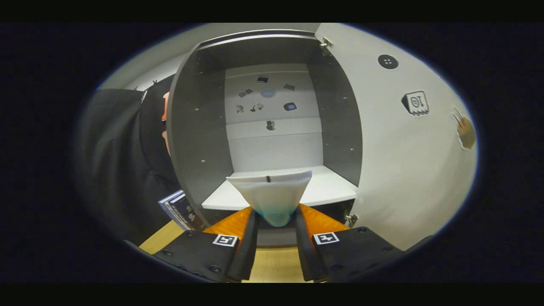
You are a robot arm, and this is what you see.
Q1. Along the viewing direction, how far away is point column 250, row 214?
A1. ~0.114 meters.

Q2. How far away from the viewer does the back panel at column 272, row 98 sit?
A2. ~0.524 meters.

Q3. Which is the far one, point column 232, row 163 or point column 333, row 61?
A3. Point column 232, row 163.

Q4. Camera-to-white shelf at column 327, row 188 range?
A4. ~0.338 meters.

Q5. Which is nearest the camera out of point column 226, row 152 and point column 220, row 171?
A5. Point column 220, row 171.

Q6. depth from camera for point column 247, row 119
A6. ~0.538 meters.

